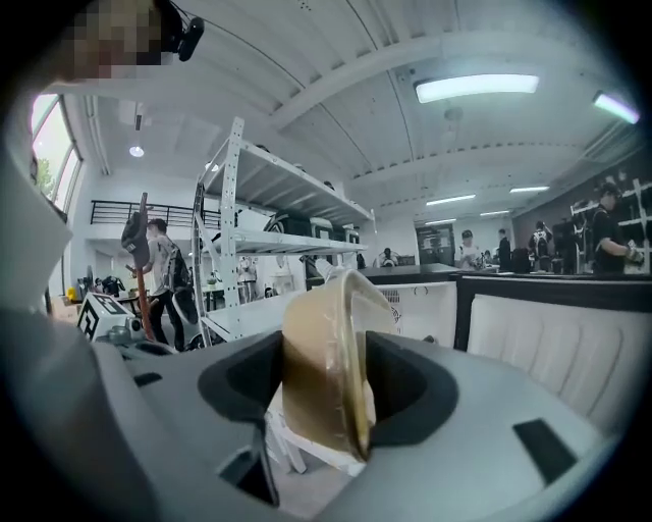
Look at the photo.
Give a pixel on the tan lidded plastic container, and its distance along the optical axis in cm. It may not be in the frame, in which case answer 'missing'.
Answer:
(311, 343), 7 cm
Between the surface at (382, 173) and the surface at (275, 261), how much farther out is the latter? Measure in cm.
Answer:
Around 217 cm.
